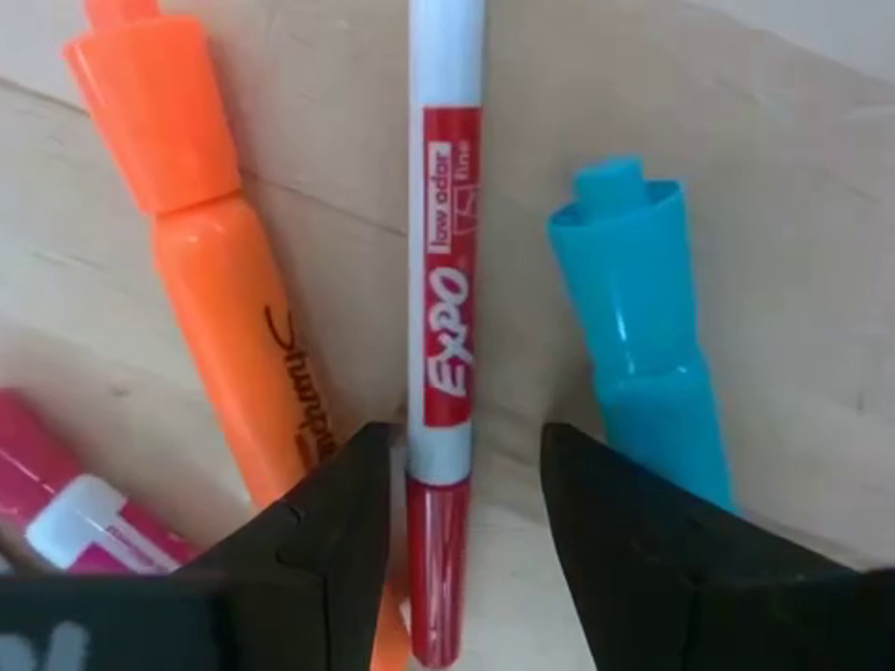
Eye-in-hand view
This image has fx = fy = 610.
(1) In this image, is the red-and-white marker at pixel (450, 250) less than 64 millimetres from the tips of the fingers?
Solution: Yep.
